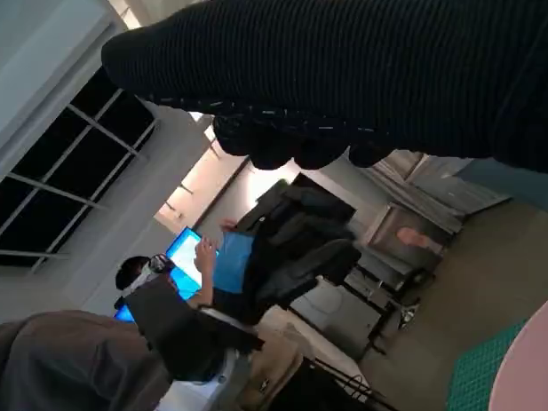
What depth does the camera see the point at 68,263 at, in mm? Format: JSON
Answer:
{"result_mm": 3256}
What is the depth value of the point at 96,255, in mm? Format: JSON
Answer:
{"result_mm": 3269}
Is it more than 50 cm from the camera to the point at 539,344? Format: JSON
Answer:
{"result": false}
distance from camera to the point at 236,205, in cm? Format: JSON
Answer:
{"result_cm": 384.3}
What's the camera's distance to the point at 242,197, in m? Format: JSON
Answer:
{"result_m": 3.855}
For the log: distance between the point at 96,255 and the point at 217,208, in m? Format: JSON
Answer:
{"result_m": 1.255}
